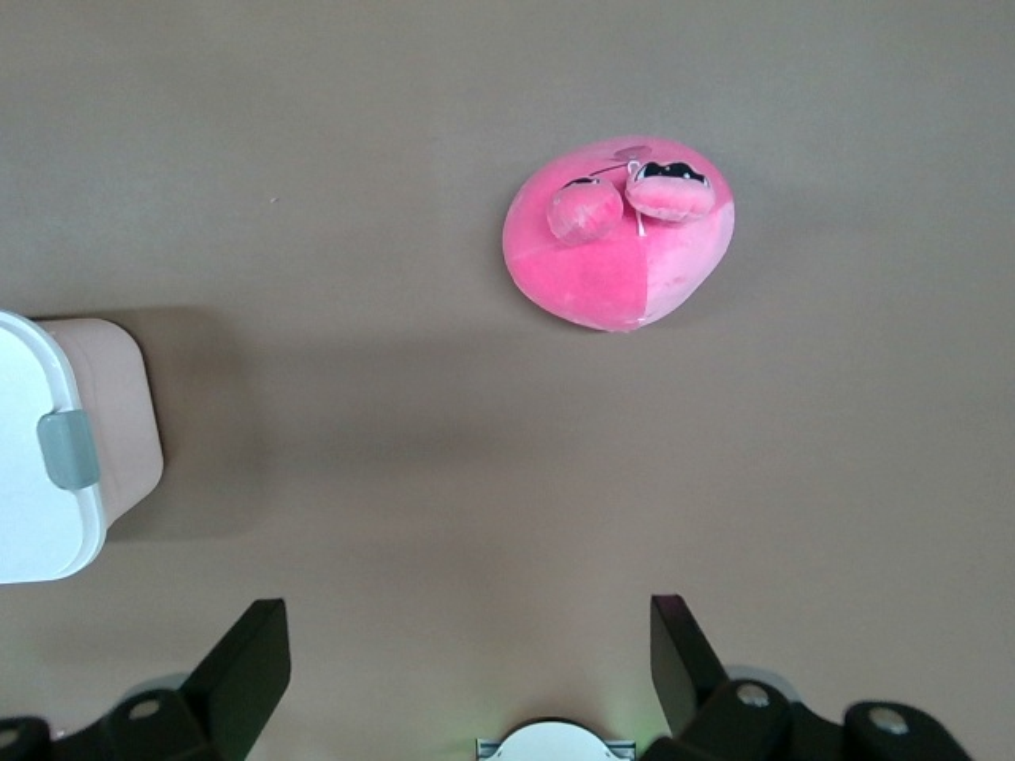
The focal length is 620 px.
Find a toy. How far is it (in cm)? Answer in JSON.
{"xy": [619, 229], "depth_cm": 43.0}
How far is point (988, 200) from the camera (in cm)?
54.7
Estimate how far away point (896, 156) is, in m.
0.54
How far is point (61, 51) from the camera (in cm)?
56.8
